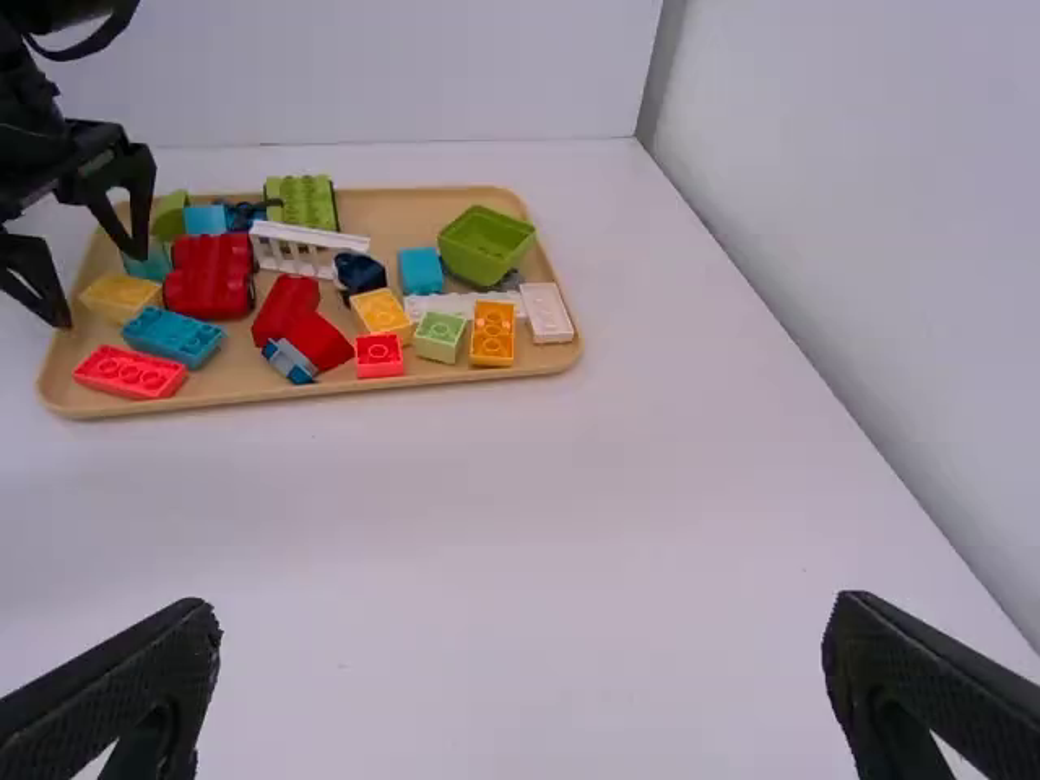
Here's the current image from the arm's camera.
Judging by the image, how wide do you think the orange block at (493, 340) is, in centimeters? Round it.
~3 centimeters

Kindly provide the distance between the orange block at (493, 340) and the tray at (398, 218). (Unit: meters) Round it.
~0.21 meters

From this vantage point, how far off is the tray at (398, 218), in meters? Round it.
~0.61 meters

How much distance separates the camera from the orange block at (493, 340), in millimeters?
~473 millimeters

